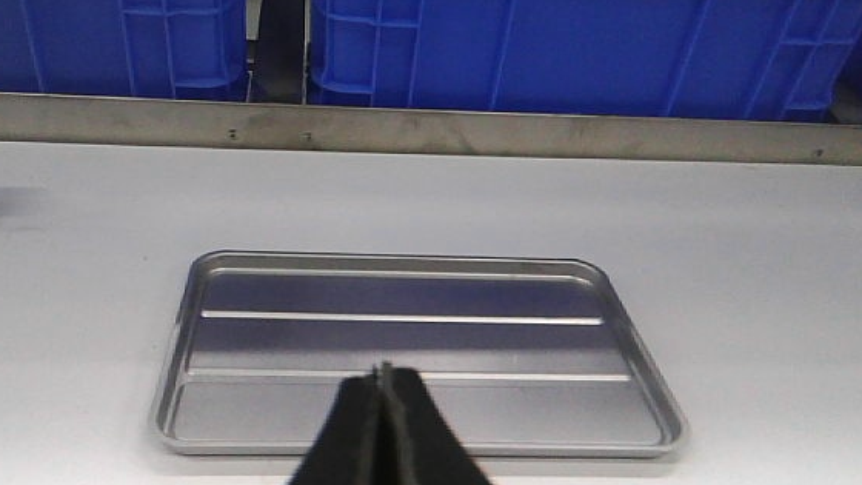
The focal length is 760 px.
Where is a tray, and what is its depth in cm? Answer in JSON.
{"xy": [528, 351], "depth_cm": 39.0}
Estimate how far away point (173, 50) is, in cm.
54.3
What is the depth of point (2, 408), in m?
0.339
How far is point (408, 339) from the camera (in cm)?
39.2
